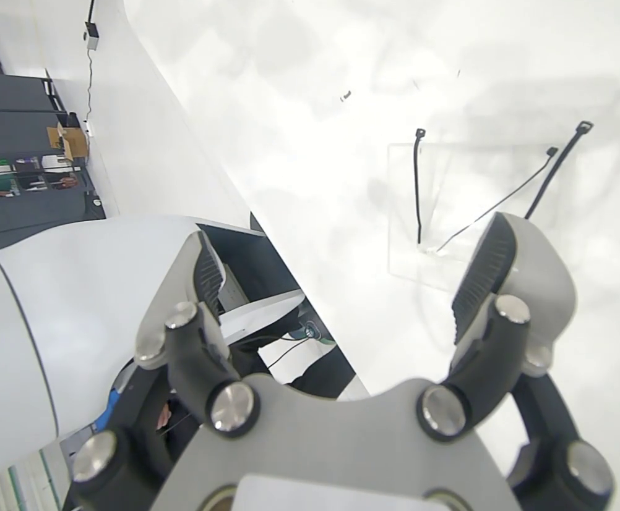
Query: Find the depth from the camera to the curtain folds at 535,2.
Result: I can't find the curtain folds in this picture.
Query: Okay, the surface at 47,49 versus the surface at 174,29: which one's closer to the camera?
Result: The surface at 174,29
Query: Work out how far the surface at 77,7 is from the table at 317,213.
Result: 3.93 metres
